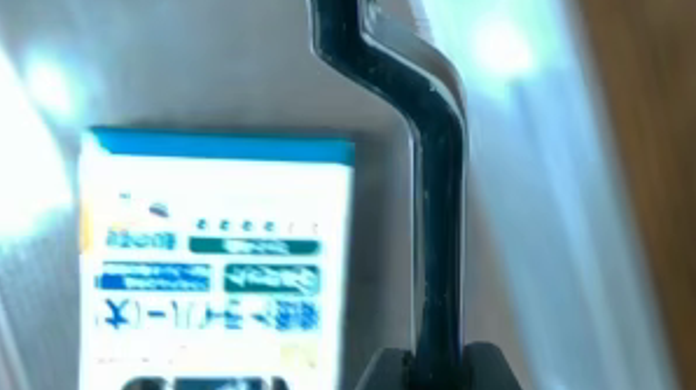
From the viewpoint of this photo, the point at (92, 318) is 225mm away.
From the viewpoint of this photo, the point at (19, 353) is 257mm away.
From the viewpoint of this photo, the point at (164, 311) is 224mm away.
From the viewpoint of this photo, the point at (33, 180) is 249mm away.
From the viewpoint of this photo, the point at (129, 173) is 219mm away.
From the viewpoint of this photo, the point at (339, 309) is 230mm away.
